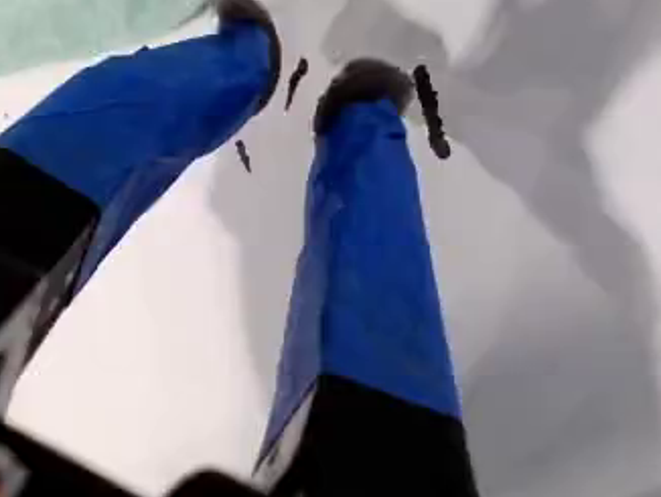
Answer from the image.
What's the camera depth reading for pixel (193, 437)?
22.2 centimetres, roughly.
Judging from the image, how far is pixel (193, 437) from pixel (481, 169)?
Roughly 9.6 centimetres in a straight line.
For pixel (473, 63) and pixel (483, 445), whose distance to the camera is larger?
Pixel (483, 445), it's more distant.
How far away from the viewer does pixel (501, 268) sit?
Approximately 16.9 centimetres.
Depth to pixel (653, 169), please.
It's about 15.0 centimetres away.
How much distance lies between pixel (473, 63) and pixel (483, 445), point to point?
Around 7.0 centimetres, point to point.
